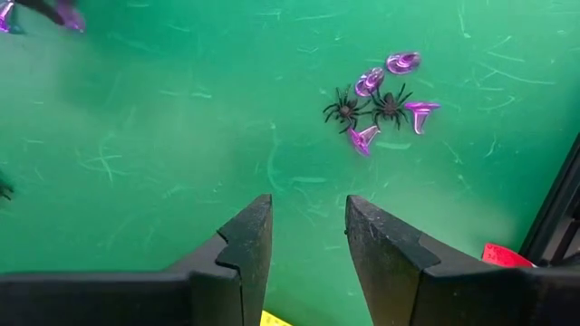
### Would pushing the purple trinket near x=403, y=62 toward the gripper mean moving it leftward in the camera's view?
Yes.

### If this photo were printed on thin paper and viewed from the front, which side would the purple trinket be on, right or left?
Right.

